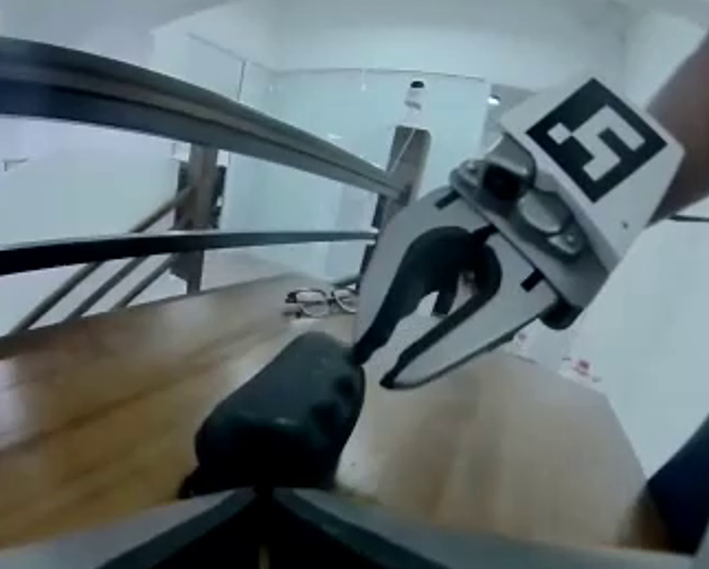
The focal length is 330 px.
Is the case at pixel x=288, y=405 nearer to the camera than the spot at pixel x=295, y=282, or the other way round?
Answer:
In the comparison between the spot at pixel x=295, y=282 and the case at pixel x=288, y=405, the closer to the camera is the case at pixel x=288, y=405.
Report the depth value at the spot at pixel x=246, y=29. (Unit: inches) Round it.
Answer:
From the lens, the spot at pixel x=246, y=29 is about 124 in away.
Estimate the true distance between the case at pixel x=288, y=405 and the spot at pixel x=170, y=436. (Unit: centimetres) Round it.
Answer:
A straight line from the case at pixel x=288, y=405 to the spot at pixel x=170, y=436 would be 11 cm long.
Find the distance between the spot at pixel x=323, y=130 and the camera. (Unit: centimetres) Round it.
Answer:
The camera is separated from the spot at pixel x=323, y=130 by 375 cm.
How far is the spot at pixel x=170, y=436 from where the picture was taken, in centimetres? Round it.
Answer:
The z-distance from the camera to the spot at pixel x=170, y=436 is 17 cm.
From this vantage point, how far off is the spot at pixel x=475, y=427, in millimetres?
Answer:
The spot at pixel x=475, y=427 is at a depth of 301 mm.
